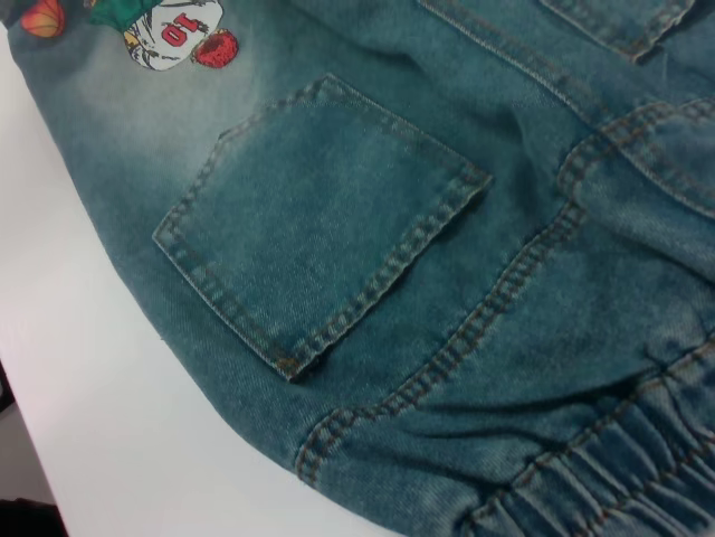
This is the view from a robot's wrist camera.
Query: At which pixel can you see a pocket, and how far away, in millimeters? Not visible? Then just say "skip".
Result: (317, 218), 302 mm
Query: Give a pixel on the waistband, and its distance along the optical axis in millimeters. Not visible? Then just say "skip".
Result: (626, 471), 216 mm
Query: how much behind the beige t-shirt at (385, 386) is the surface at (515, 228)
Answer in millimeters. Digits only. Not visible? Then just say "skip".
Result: skip
